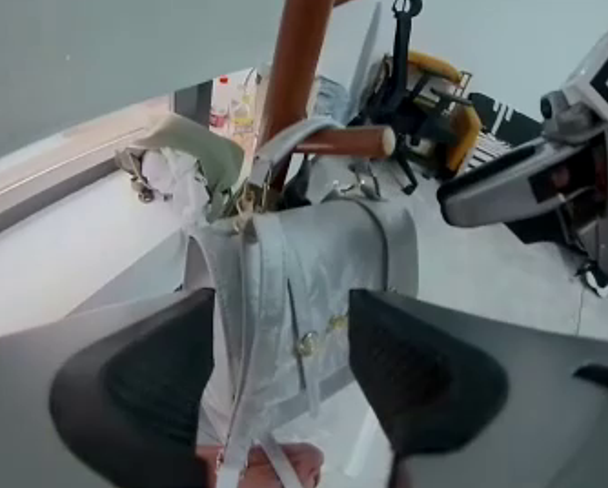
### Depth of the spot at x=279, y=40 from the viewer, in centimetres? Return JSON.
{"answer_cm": 14.7}

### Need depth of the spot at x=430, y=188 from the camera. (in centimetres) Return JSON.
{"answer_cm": 192.4}

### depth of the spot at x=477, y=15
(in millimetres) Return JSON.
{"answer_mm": 1467}

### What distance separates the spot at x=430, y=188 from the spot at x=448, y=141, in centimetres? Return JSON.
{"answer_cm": 39.3}

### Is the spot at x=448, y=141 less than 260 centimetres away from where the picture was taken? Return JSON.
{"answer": true}

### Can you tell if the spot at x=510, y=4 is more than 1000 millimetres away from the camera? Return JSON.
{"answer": true}

